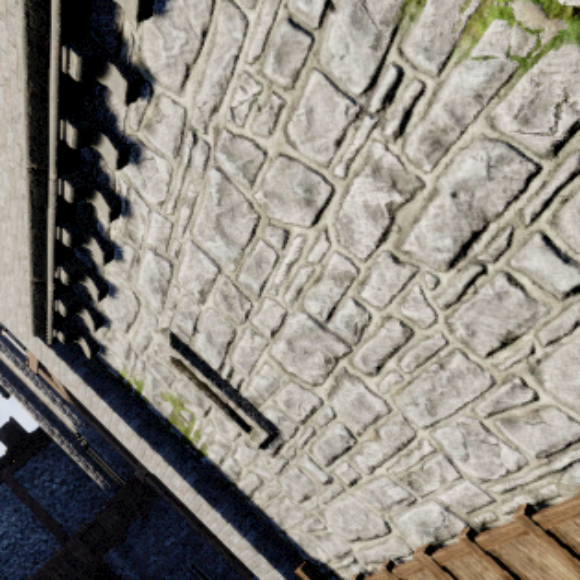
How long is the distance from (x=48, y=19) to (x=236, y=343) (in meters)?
4.54

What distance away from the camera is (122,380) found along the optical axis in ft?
36.6

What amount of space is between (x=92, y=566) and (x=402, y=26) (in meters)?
16.6

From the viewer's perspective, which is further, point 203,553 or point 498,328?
point 203,553

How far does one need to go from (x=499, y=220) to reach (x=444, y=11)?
64.2 inches

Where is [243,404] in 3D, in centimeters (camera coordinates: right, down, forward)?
(-74, 173, 879)

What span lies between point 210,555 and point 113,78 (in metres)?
15.4

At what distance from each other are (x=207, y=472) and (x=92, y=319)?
361 cm

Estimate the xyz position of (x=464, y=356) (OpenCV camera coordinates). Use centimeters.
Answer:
(165, 66, 596)

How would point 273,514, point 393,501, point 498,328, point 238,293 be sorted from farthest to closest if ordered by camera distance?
point 273,514, point 393,501, point 238,293, point 498,328

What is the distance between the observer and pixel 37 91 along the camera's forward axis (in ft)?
22.6

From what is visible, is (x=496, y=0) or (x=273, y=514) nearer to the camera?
(x=496, y=0)

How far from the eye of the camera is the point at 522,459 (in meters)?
6.26

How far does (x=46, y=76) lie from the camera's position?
6.74 m

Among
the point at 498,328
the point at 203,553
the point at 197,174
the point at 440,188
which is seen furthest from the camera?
the point at 203,553

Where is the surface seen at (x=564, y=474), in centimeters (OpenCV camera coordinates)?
(262, 181, 605)

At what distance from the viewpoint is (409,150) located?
5.11 m

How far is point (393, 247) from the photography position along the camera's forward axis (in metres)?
5.75

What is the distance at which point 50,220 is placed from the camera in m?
8.47

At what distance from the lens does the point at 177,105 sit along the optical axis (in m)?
6.35

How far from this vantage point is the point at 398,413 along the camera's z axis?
6969 mm

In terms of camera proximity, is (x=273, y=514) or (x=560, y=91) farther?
(x=273, y=514)

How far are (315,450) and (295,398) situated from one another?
0.95 meters
